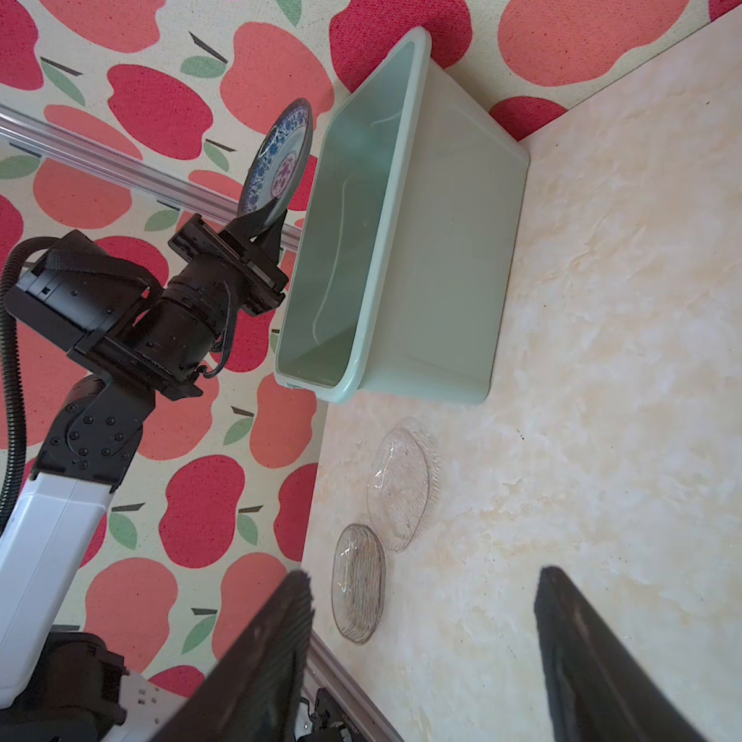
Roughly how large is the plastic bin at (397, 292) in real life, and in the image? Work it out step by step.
True span ≈ 30.9 cm
Opposite edges: (379, 391), (437, 65)
Span in pixels = √((437 - 379)² + (391 - 65)²) = 331 px
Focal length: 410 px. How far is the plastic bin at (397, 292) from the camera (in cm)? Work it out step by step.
Distance = focal length × true span / span in pixels = 410 × 30.9 / 331 = 38.3 cm
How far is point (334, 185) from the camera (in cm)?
59.5
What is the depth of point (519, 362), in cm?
46.7
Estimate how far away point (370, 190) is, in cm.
62.2
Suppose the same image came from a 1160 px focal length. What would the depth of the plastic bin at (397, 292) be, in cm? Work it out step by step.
Distance = focal length × true span / span in pixels = 1160 × 30.9 / 331 = 108.3 cm
